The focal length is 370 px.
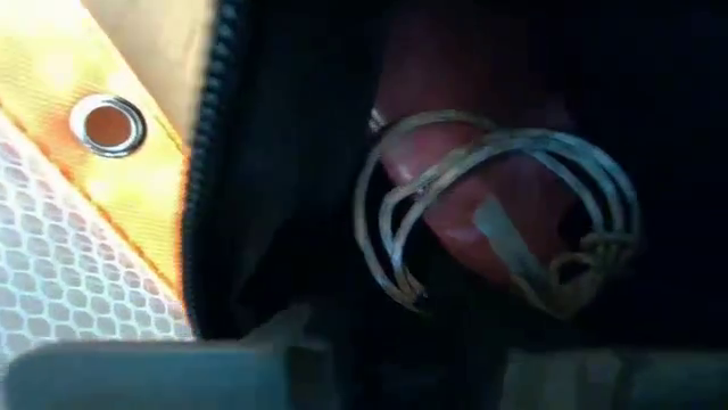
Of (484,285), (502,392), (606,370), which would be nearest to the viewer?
(606,370)

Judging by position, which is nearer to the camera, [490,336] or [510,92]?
[490,336]

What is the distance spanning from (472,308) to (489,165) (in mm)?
40

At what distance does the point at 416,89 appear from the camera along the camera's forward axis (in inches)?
3.71

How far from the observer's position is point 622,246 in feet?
0.317

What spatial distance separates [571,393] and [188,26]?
0.377 ft

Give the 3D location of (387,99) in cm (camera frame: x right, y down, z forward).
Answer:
(0.6, -2.7, 9.4)

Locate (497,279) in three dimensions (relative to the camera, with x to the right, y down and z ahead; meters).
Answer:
(0.035, 0.019, 0.096)

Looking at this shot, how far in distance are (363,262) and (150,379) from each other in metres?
0.064

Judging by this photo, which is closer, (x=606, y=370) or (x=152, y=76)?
(x=606, y=370)

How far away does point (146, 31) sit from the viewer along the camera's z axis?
95 mm

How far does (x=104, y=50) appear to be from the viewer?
9.2cm

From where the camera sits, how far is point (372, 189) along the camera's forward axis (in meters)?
0.097

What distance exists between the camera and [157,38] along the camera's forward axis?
3.79 inches

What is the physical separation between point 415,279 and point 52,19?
0.109 m

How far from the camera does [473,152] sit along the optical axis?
9.3cm

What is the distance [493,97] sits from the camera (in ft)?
0.317
